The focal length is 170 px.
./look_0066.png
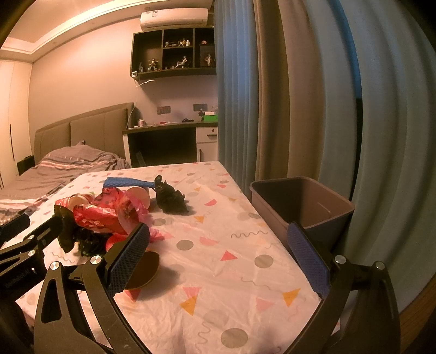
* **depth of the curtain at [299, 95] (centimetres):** 44
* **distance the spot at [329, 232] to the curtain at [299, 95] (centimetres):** 41
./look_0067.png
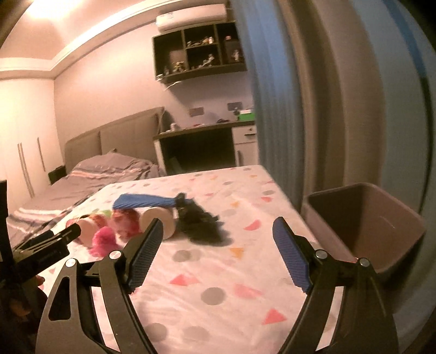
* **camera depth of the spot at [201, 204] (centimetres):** 45
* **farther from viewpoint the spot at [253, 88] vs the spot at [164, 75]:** spot at [164, 75]
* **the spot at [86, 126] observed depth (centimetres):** 188
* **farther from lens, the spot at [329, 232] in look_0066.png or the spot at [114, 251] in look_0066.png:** spot at [329, 232] in look_0066.png
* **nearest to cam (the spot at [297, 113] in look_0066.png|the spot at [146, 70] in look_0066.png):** spot at [297, 113] in look_0066.png
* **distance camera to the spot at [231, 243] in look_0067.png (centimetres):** 29
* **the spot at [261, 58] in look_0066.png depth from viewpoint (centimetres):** 50
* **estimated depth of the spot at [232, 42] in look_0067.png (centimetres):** 139
